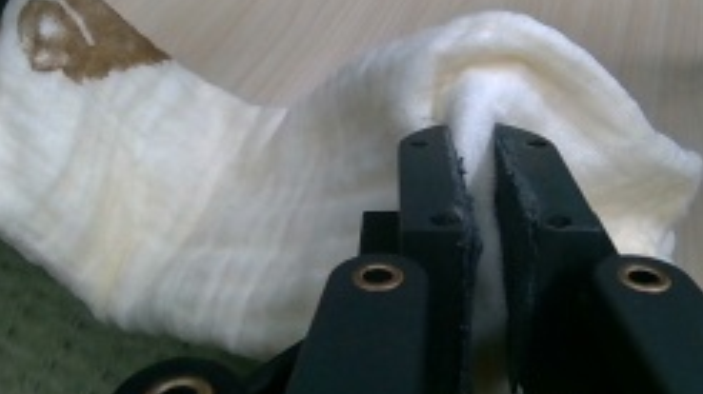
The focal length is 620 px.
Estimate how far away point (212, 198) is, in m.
0.177
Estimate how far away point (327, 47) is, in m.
0.436
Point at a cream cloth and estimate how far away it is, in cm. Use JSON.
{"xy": [184, 198], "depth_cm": 17.6}
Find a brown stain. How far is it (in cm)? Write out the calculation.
Pixel: (58, 47)
Edge pixels: (62, 70), (114, 9)
Apparent span = √((114 − 62)² + (70 − 9)²) = 80 px
Actual span ≈ 2.3 cm
Distance = focal length × actual span ÷ apparent span = 620 × 2.3 ÷ 80 = 17.8 cm
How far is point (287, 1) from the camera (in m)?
0.467
